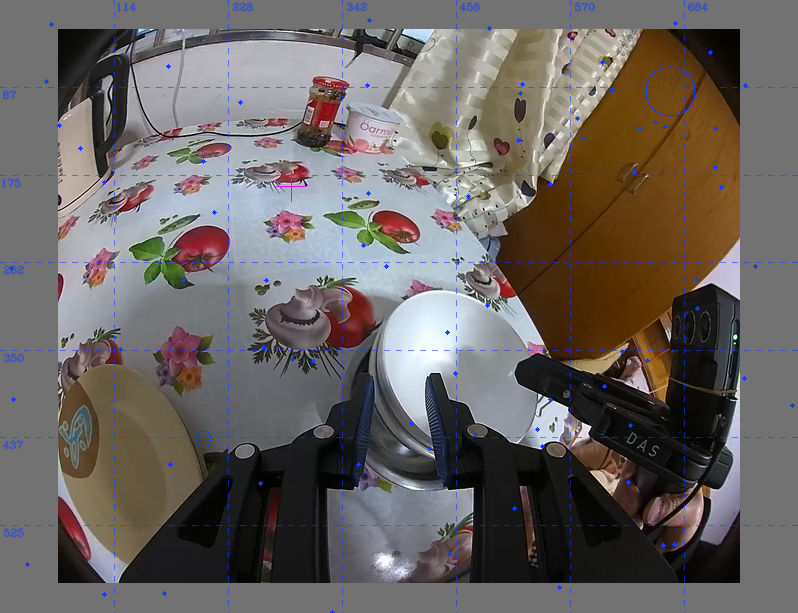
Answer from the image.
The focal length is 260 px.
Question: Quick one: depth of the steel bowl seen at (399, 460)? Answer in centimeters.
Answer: approx. 14.3cm

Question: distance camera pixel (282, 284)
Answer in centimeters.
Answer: approx. 22.7cm

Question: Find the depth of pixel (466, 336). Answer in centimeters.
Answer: approx. 18.7cm

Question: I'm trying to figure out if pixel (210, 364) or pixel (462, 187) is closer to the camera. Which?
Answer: pixel (210, 364)

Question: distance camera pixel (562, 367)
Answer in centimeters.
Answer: approx. 15.5cm

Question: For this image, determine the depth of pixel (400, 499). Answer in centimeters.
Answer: approx. 16.7cm

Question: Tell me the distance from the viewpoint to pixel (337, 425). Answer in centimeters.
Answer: approx. 8.4cm

